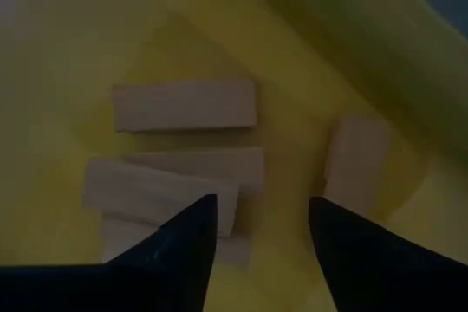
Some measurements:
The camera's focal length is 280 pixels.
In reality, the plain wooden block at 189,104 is 24 millimetres wide.
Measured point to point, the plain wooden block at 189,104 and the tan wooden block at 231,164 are 38 millimetres apart.
